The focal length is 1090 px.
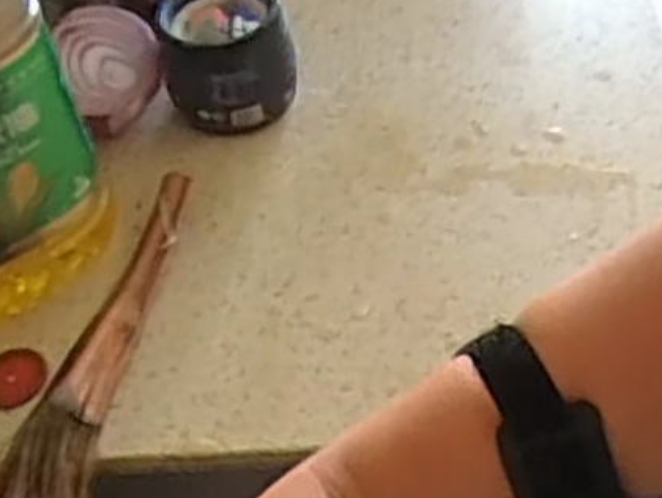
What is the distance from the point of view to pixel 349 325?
0.713 m

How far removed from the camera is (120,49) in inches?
33.49

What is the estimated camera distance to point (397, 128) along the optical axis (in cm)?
84.9

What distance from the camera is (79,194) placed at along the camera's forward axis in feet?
2.405

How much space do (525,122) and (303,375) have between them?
0.277m

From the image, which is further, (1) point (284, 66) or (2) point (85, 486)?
(1) point (284, 66)

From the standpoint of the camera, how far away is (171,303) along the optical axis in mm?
750

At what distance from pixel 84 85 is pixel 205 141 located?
0.338ft

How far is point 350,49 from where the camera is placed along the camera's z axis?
92.3 centimetres

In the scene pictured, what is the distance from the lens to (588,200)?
0.764 metres

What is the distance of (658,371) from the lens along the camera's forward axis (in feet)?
1.193

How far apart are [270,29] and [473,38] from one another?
7.52 inches

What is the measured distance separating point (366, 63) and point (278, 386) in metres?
0.328

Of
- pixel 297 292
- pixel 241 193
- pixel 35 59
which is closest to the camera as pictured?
pixel 35 59

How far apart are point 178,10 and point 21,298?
25.6 cm

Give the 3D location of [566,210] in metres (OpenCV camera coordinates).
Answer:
(0.165, -0.027, 0.761)

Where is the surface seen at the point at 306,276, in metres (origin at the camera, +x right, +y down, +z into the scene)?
(-0.017, 0.019, 0.751)

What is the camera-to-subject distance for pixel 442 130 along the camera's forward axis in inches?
33.15

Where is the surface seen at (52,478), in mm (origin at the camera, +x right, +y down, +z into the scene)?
(-163, 134, 652)

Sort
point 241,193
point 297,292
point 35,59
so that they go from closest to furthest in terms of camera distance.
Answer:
point 35,59, point 297,292, point 241,193

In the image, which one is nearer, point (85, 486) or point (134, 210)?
point (85, 486)

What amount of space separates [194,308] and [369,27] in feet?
1.078
